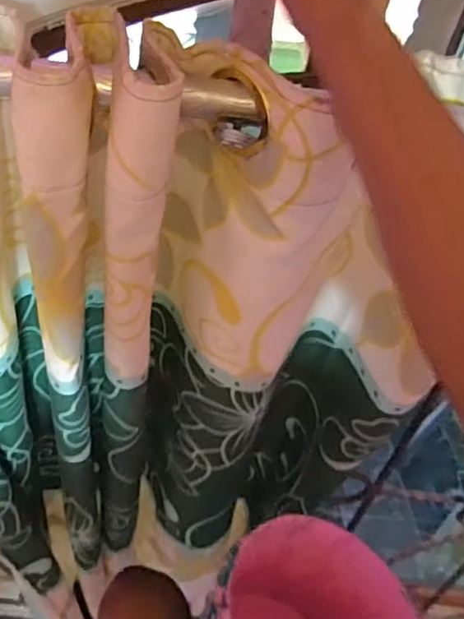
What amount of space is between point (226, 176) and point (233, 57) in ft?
0.252

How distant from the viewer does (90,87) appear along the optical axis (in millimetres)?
289

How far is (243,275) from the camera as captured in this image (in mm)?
402

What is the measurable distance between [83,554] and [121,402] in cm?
26.8

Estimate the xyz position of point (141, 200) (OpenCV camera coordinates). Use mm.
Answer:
(-51, -61, 325)

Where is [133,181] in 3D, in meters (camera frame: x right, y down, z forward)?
(-0.053, -0.069, 0.314)

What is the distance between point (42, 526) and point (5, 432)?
22.7cm

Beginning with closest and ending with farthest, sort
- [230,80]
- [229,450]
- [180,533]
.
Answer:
[230,80]
[229,450]
[180,533]

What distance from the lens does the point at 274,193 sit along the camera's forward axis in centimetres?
33.9

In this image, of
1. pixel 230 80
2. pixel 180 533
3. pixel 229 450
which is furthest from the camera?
pixel 180 533

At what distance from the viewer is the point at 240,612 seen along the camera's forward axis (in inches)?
28.10

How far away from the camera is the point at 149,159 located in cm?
30.5

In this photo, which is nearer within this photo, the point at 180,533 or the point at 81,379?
the point at 81,379

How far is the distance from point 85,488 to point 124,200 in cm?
36.9

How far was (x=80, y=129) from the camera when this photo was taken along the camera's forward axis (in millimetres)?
292

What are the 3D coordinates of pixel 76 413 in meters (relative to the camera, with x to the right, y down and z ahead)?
(-0.124, 0.080, 0.481)

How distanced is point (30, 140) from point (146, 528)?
0.638 m

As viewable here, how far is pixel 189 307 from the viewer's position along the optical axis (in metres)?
0.474

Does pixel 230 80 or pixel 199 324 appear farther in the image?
pixel 199 324

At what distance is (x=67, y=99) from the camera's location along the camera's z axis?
270 mm

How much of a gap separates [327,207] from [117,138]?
131mm

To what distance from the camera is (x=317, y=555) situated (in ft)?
2.037
